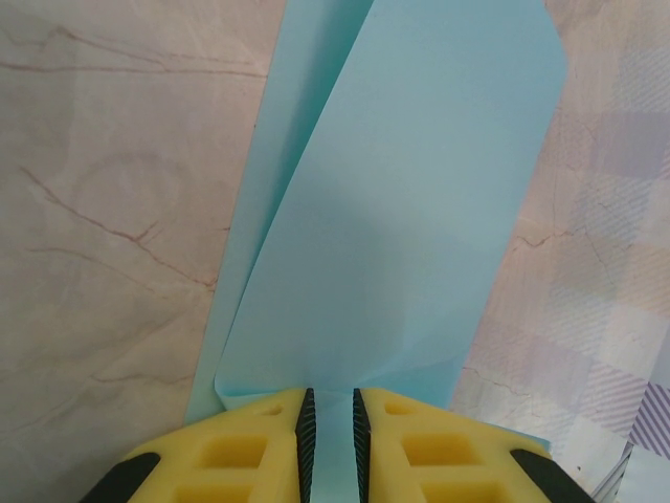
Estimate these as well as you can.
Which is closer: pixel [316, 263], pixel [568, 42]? Pixel [316, 263]
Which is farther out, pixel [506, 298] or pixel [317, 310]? Pixel [506, 298]
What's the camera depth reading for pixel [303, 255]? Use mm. Roughly 82 millimetres
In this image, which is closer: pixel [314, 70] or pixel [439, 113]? Pixel [314, 70]
